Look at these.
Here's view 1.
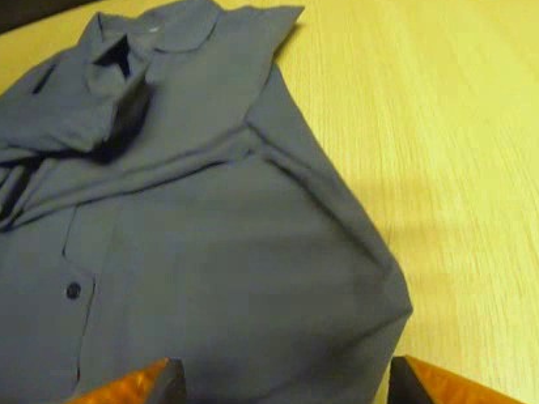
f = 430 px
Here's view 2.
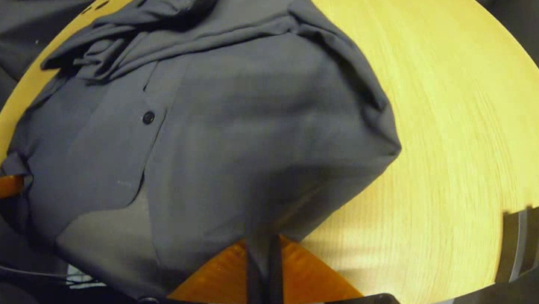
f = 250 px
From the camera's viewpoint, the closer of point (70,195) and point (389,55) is point (70,195).
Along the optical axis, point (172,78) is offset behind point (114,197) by 48 millimeters.
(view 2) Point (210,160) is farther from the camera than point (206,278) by 70 millimeters.
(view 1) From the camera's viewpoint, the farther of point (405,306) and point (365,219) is point (365,219).
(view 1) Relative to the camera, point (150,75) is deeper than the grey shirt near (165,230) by 168 millimeters.
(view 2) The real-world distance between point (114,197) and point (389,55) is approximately 291 millimeters.
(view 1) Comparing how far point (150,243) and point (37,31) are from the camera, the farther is point (37,31).
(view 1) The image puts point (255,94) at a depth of 342 millimeters.
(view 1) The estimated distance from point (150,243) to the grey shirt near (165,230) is 14 millimeters.
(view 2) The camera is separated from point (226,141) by 170 millimeters.
